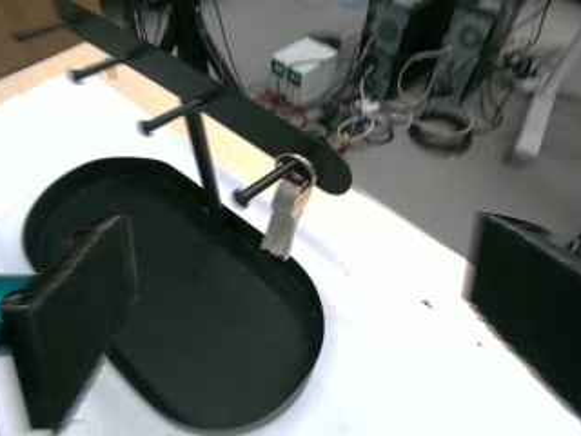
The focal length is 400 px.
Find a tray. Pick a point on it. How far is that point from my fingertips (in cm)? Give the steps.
Where the fingertips would meet: pixel (288, 240), depth ≈ 11.2 cm
Tray: pixel (213, 353), depth ≈ 30.5 cm
Ahead = object depth - fingertip depth = 30.5 - 11.2 = 19.3 cm
Right of the fingertips ≈ -4.3 cm
Down from the fingertips ≈ 9.9 cm
Total distance = √(ahead² + right² + down²) = √(19.3² + (-4.3)² + 9.9²) = 22.1 cm
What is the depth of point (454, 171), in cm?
136.8
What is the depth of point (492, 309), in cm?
8.7
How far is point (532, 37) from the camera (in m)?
1.767
